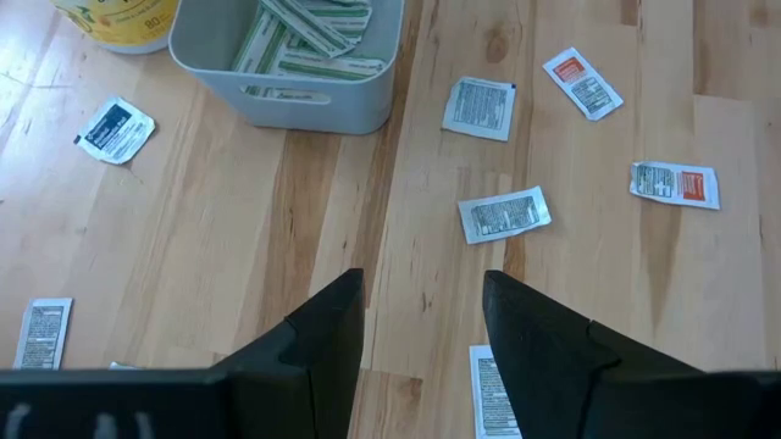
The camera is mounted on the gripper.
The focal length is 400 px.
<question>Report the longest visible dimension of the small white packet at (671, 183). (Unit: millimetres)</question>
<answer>63 millimetres</answer>
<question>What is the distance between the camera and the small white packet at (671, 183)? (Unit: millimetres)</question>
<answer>287 millimetres</answer>
